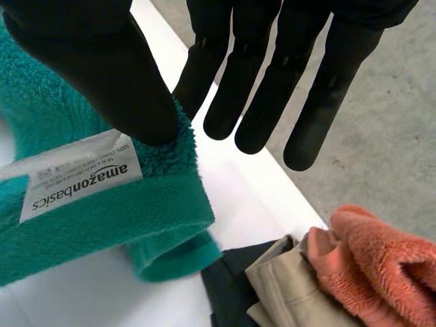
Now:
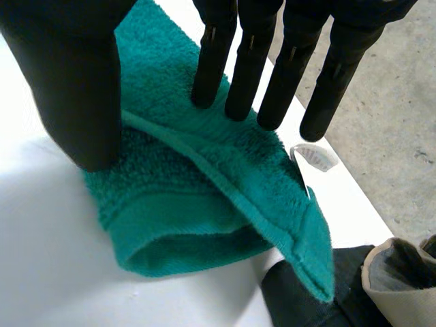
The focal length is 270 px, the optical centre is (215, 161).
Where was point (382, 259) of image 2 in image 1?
[279, 248]
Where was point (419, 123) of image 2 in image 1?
[332, 139]
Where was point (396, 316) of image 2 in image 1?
[250, 279]
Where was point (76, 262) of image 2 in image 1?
[104, 272]
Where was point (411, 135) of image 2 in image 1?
[328, 148]
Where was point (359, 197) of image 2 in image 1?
[294, 197]
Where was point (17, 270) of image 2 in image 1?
[82, 278]
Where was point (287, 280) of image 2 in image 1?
[211, 268]
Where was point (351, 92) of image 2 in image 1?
[285, 116]
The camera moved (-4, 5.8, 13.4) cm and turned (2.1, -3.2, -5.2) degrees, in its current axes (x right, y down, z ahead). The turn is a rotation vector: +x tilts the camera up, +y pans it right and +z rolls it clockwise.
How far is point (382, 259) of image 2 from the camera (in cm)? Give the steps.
Match in image 1: (279, 248)
Lens distortion: small
Without the rotation = (279, 248) rotated by (-2.1, 3.2, 5.2) degrees = (287, 267)
Shift in x = 287 - 382 = -95 px
Pixels from centre = 287 - 215 = 72 px
Depth = (focal length * move right - pixels from centre * move ahead) / shift = (270 * (-4) - 72 * 13.4) / (-95) = (-1080 - 964.8) / (-95) = -2044.8 / (-95) = 21.5 cm
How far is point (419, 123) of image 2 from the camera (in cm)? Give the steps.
Match in image 1: (332, 139)
Lens distortion: small
Without the rotation = (332, 139) rotated by (-2.1, 3.2, 5.2) degrees = (351, 160)
Shift in x = 351 - 419 = -68 px
Pixels from centre = 351 - 215 = 136 px
Depth = (focal length * move right - pixels from centre * move ahead) / shift = (270 * (-4) - 136 * 13.4) / (-68) = (-1080 - 1822.4) / (-68) = -2902.4 / (-68) = 42.7 cm
